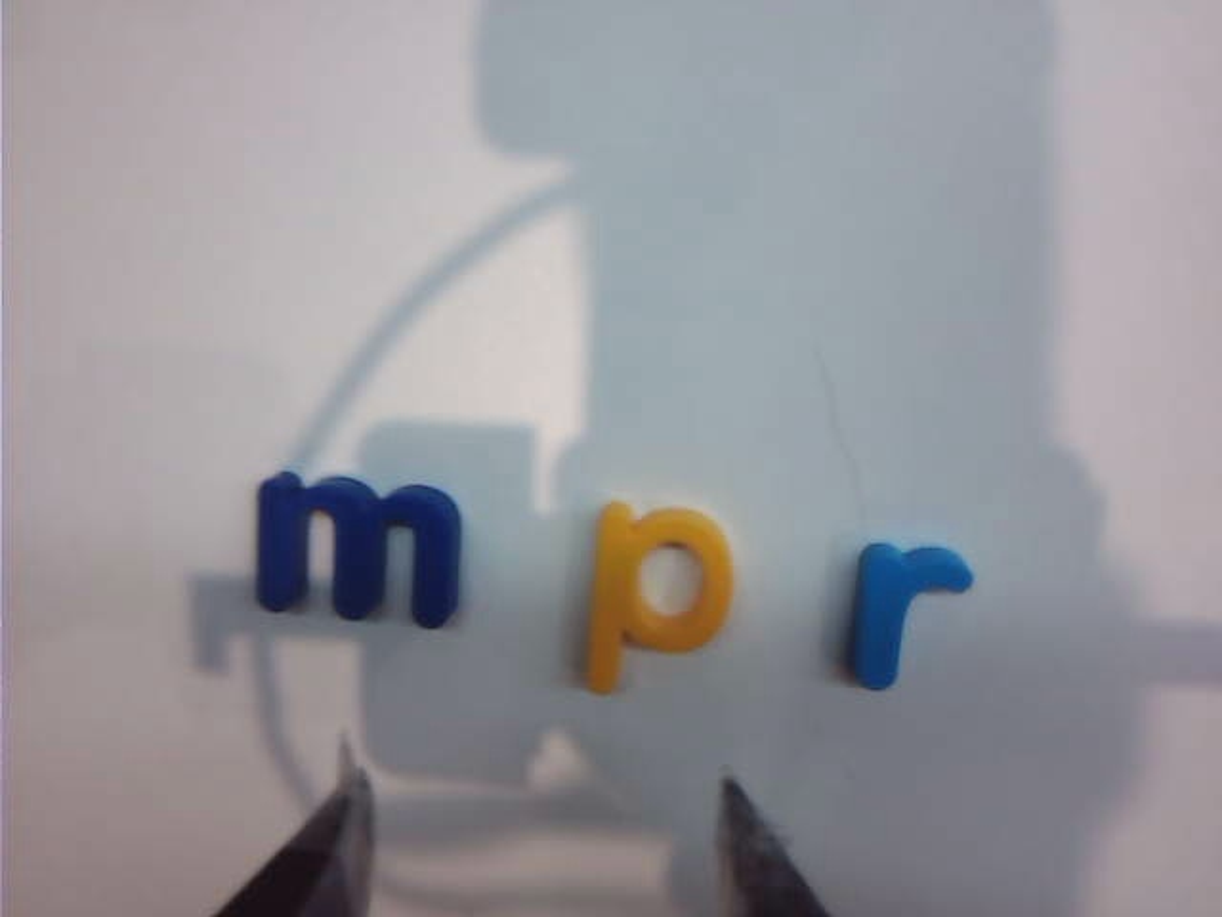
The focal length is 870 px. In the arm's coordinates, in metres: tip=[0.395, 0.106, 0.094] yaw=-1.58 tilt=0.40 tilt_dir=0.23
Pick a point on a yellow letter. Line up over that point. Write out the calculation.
Yellow letter: pixel (621, 612)
Where the gripper would land: (601, 634)
Gap right in the picture ≈ 0.003 m
Gap up in the picture ≈ 0.004 m
Picture right, in the arm's axes = (cos(yaw), sin(yaw)) = (cos(-1.58), sin(-1.58)) = (-0.009, -1.000)
Picture up, in the arm's axes = (-sin(yaw), cos(yaw)) = (1.000, -0.009)
Move = gap right * picture right + gap up * picture up = 0.003 * (-0.009, -1.000) + 0.004 * (1.000, -0.009) = (0.004, -0.003) m
Target = tip + move = (0.395, 0.106) + (0.004, -0.003) = (0.399, 0.103) m
Distance to move = sqrt(0.004^2 + (-0.003)^2) = 0.005 m
Already lined up (within 0.02 m)? 0.005 < 0.02, so yes
